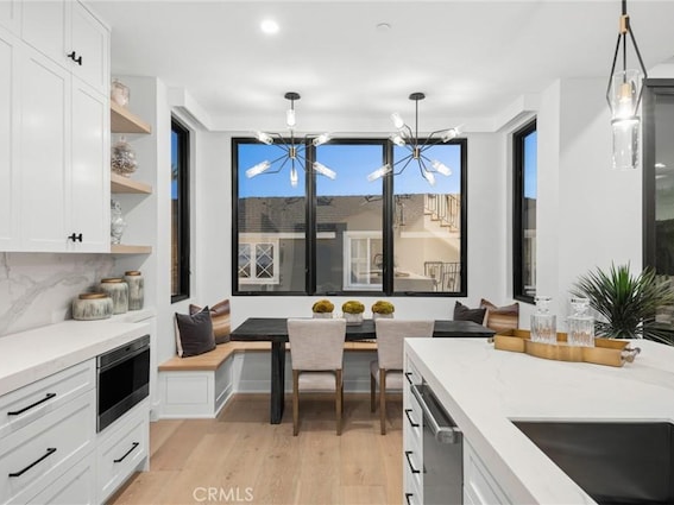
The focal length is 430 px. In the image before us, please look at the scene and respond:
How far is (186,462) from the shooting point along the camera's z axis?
2.85m

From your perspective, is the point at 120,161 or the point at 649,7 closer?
the point at 649,7

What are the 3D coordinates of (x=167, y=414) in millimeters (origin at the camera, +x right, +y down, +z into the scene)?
(-1409, 1342, 3619)

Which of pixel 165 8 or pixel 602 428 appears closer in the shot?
pixel 602 428

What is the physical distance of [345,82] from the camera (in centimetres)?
364

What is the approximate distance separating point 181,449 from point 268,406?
1.01 metres

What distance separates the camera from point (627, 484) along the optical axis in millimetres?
1010

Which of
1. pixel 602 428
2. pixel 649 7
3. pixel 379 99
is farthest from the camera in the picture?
pixel 379 99

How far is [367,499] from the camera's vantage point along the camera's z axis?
7.90 feet

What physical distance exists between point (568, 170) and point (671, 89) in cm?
115

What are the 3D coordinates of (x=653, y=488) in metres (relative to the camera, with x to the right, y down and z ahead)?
(0.76, 0.57, 1.01)

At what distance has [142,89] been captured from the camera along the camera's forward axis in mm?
3501

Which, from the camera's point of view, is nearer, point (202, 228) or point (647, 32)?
point (647, 32)

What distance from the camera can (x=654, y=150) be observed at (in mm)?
3509

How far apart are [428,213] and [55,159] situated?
3607 millimetres

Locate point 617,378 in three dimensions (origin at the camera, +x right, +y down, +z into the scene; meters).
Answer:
(0.88, 0.40, 1.33)

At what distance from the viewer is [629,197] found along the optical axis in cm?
346

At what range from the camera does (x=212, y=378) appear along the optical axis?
3608 millimetres

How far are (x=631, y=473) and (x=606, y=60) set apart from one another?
125 inches

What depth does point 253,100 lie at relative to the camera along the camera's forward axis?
13.5 ft

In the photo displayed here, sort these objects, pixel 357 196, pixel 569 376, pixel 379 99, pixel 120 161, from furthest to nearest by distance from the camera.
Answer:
pixel 357 196 → pixel 379 99 → pixel 120 161 → pixel 569 376

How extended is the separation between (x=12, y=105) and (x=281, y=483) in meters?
2.41

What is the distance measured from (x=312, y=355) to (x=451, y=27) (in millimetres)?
2468
